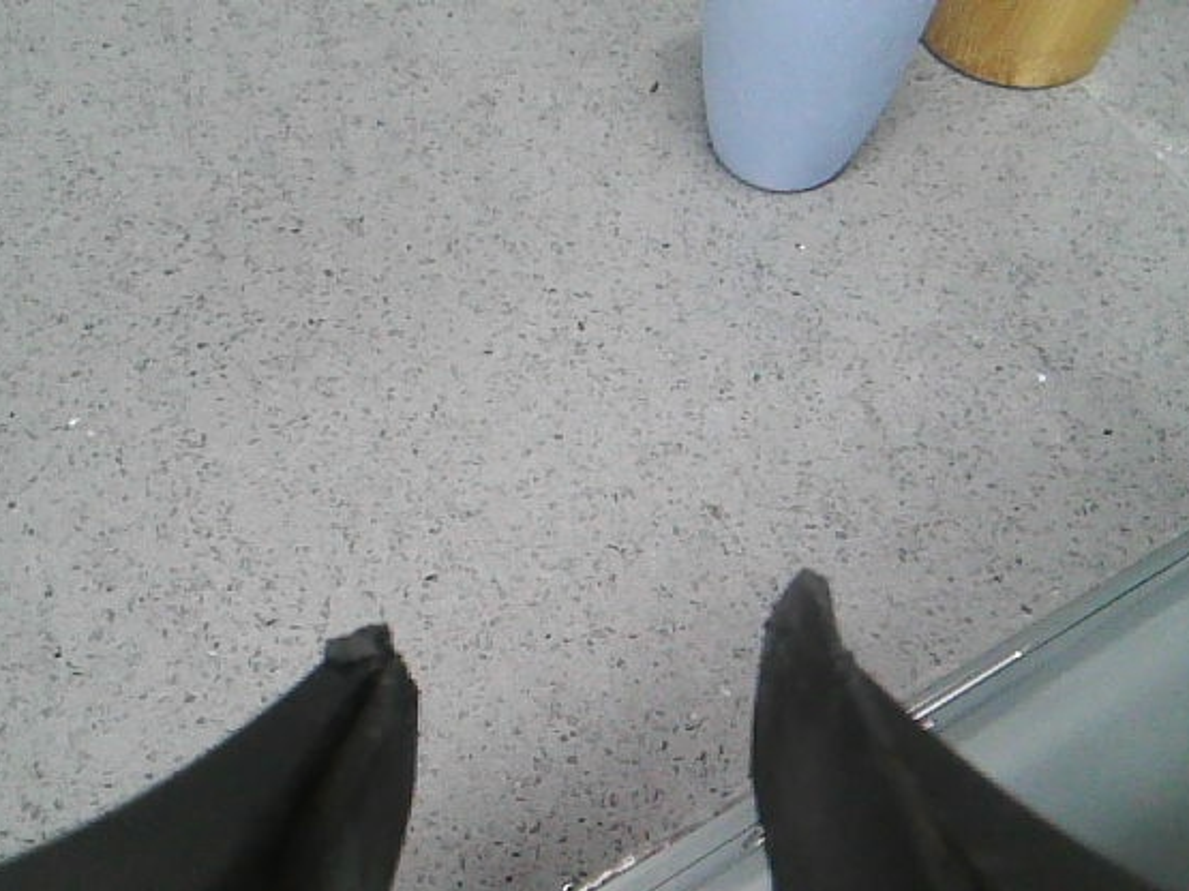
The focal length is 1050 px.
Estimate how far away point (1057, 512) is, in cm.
33.1
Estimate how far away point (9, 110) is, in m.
0.399
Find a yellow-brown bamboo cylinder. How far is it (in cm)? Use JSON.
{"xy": [1029, 43], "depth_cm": 40.4}
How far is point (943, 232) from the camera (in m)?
0.384
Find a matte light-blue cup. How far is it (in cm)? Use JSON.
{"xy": [802, 73], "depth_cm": 33.1}
